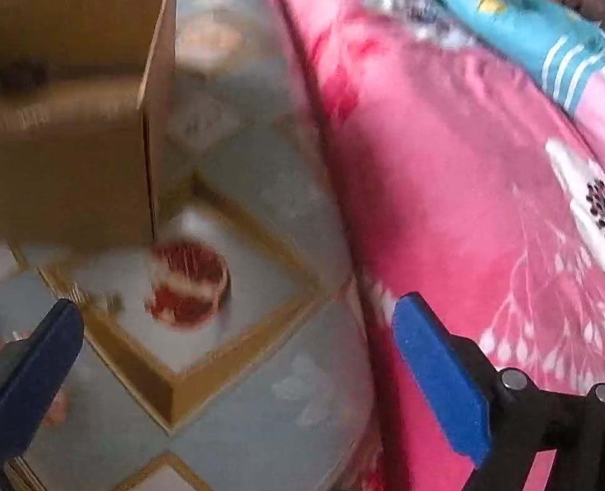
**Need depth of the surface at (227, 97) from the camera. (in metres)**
Depth: 0.321 metres.

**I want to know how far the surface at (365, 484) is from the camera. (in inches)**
Estimated at 7.5 inches.

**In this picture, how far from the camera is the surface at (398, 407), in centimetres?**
24.1 centimetres, roughly.

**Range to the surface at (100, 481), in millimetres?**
The surface at (100, 481) sits about 149 millimetres away.

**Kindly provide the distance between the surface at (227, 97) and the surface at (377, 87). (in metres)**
It comes to 0.147 metres.

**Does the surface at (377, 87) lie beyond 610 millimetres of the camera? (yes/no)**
No

